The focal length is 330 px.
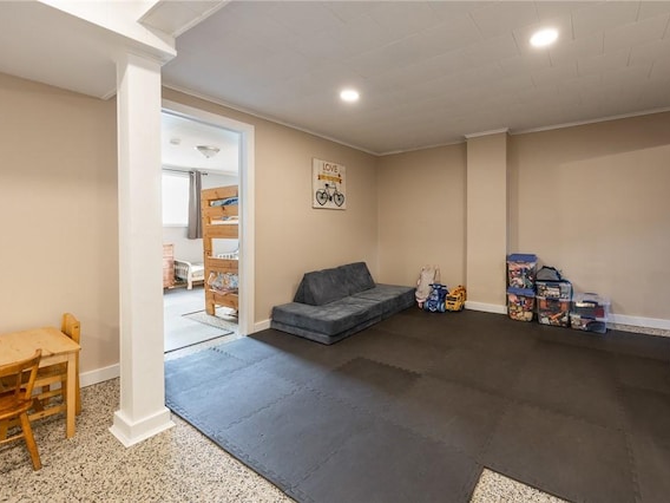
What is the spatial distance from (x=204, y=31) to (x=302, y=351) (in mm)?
2983

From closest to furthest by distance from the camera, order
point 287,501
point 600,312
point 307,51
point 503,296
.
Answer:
point 287,501
point 307,51
point 600,312
point 503,296

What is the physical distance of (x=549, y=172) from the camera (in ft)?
15.3

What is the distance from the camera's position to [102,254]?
9.93 feet

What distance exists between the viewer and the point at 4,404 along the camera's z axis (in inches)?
76.9

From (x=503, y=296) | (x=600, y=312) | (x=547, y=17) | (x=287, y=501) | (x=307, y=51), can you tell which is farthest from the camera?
(x=503, y=296)

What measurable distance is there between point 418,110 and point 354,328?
2815mm

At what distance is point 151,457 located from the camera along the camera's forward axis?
6.49 ft

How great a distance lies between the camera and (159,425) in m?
2.25

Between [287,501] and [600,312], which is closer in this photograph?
[287,501]

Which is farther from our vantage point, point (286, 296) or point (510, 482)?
point (286, 296)

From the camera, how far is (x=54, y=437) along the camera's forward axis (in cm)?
220

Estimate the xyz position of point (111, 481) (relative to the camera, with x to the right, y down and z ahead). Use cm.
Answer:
(-117, 121, 180)

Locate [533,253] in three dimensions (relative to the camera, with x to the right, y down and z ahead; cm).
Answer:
(301, 3, 482)

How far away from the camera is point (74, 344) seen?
7.61 ft

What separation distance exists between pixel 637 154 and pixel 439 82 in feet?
9.81

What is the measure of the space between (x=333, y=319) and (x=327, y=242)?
5.77 feet

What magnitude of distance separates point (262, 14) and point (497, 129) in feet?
12.4

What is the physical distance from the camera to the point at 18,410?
1.89m

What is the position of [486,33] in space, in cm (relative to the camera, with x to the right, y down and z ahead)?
(113, -161, 238)

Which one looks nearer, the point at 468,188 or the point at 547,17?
the point at 547,17

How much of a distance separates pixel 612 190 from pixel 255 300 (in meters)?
4.92

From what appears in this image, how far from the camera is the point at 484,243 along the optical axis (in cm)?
504
